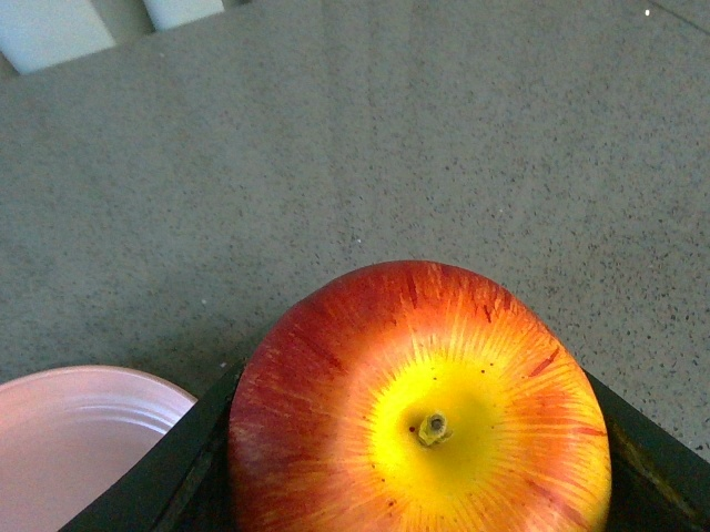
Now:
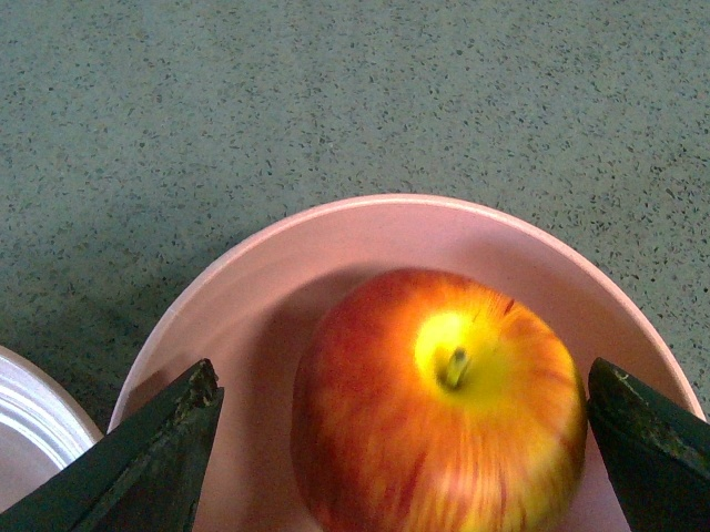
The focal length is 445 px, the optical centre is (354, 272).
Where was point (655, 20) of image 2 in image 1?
[592, 133]
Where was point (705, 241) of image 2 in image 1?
[628, 296]
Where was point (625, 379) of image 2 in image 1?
on the gripper
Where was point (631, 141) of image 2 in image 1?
[574, 225]
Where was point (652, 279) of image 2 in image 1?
[589, 325]
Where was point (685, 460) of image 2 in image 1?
on the gripper
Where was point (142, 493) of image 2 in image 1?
on the gripper
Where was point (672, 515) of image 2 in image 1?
on the gripper
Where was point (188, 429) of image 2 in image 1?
on the gripper
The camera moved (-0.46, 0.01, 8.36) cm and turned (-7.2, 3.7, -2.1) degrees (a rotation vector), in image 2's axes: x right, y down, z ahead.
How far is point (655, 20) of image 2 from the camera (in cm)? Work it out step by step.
Same point in image 1: (592, 133)
Lens distortion: small
Corrected for the turn = (592, 133) rotated by (7.2, -3.7, 2.1) degrees = (572, 83)
Parallax in x = 572 - 655 = -83 px
Pixels from centre = 572 - 354 = 218 px
Depth = (focal length × move right - pixels from centre × move ahead) / parallax = (445 × (-0.46) - 218 × 8.36) / (-83) = (-204.7 - 1822.48) / (-83) = -2027.18 / (-83) = 24.4 cm
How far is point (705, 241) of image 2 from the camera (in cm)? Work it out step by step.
Same point in image 1: (628, 296)
Lens distortion: small
Corrected for the turn = (628, 296) rotated by (7.2, -3.7, 2.1) degrees = (590, 249)
Parallax in x = 590 - 705 = -115 px
Pixels from centre = 590 - 354 = 236 px
Depth = (focal length × move right - pixels from centre × move ahead) / parallax = (445 × (-0.46) - 236 × 8.36) / (-115) = (-204.7 - 1972.96) / (-115) = -2177.66 / (-115) = 18.9 cm
